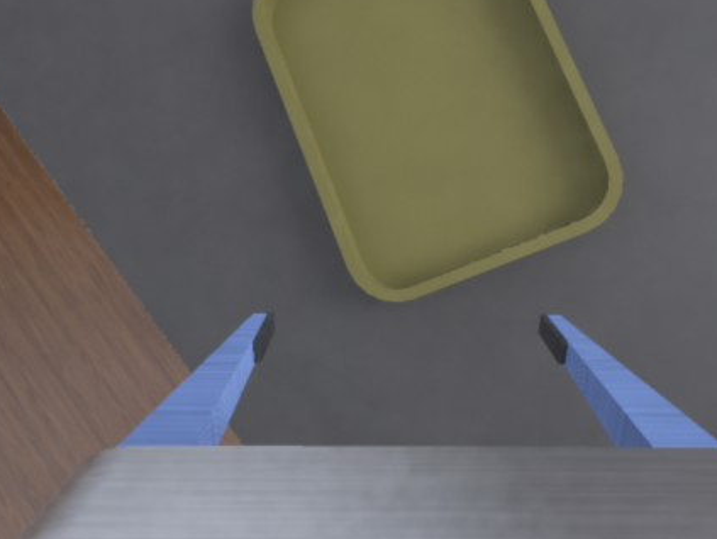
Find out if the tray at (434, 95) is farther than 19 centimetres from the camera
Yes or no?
Yes.
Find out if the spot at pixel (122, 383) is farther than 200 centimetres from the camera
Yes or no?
No.
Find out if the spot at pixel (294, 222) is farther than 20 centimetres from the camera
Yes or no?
Yes.
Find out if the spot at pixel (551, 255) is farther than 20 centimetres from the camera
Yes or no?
Yes.
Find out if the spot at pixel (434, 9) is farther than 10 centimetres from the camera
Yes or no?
Yes.
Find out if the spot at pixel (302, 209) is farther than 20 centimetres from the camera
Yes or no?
Yes.
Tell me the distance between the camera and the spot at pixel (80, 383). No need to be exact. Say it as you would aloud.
One hundred twelve centimetres.
